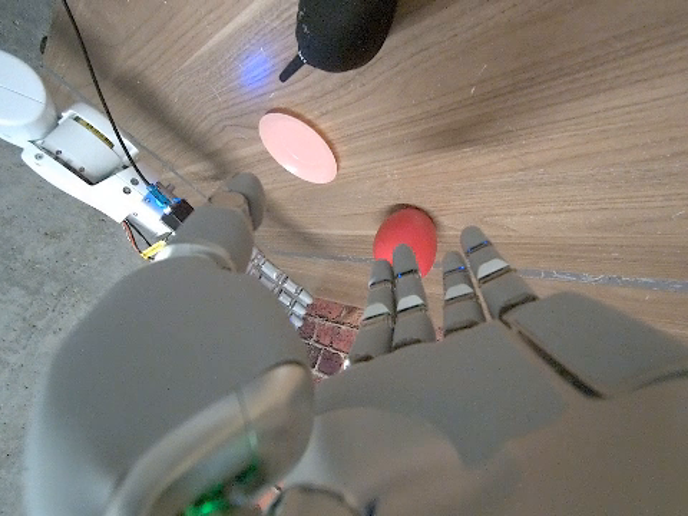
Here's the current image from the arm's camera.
1. What's the camera depth reading for the spot at pixel (635, 288)?
31.7 centimeters.
2. Compute the norm of the vector from the red ball located at (406, 232) to the spot at pixel (617, 108).
19.9 centimeters.
3. please estimate depth for the red ball located at (406, 232)
35.3 centimeters.
